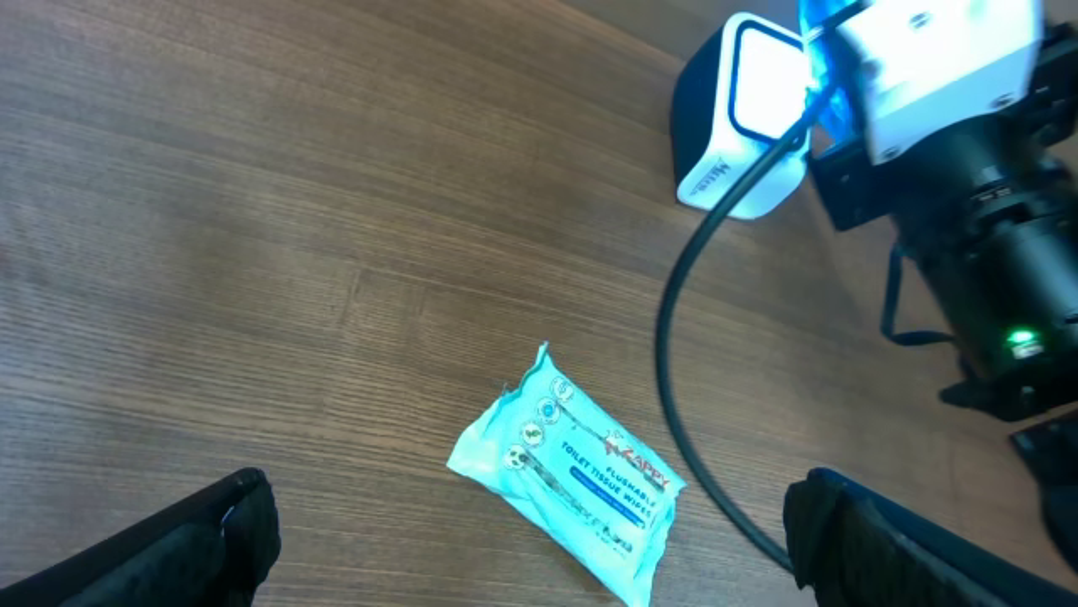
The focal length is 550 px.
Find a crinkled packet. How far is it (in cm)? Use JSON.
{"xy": [548, 452], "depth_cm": 28.0}
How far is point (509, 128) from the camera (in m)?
0.384
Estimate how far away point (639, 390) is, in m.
0.349
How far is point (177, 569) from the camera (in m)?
0.071
